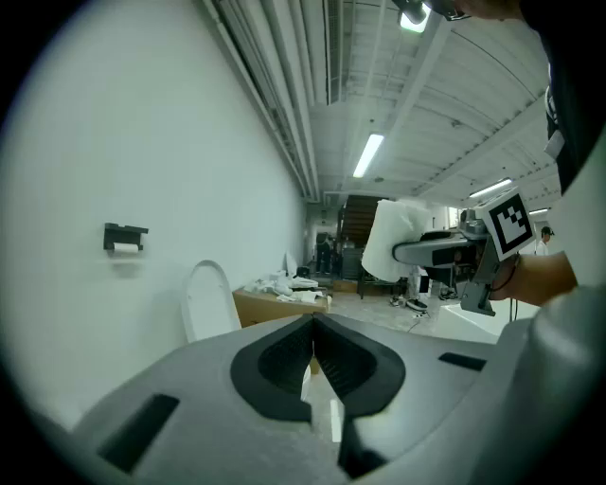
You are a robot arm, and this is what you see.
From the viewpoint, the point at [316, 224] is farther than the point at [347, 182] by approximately 1.27 m.
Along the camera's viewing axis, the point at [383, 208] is 0.18 m out.
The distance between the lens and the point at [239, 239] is 1.27 m.
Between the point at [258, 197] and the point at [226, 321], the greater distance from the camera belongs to the point at [258, 197].
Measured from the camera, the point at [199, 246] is 0.80 m away.
